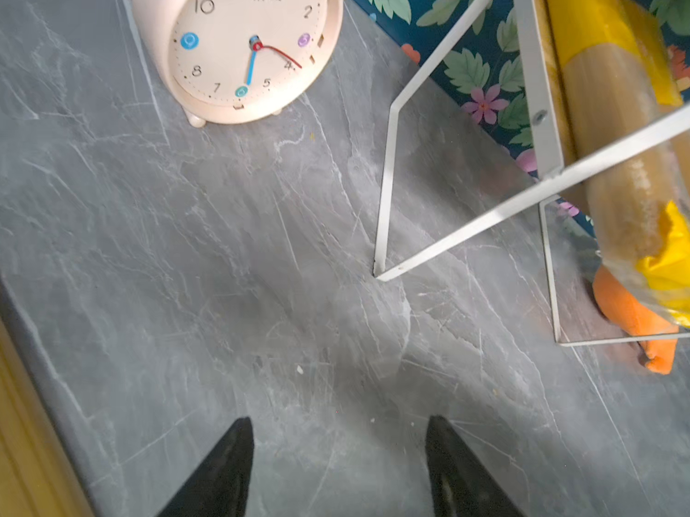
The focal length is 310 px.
Depth estimate for the spot at pixel x=630, y=165, please. (in inches) Answer: ~5.1 inches
Estimate the camera's range to the spot at pixel x=183, y=18. (in inches) Answer: ~6.4 inches
Estimate the camera's range to the spot at pixel x=570, y=358. (in inches) Answer: ~15.7 inches
How far does the spot at pixel x=349, y=107 lie from the point of view of this shot (inches)? Answer: ~12.8 inches
The spot at pixel x=579, y=284 is how far from the camera (inches)? Answer: ~18.5 inches
How far back from the lens is the spot at pixel x=151, y=164 (inches)? Answer: ~8.2 inches
Need depth of the spot at pixel x=188, y=194 from the camera. (in inches) Answer: ~8.5 inches
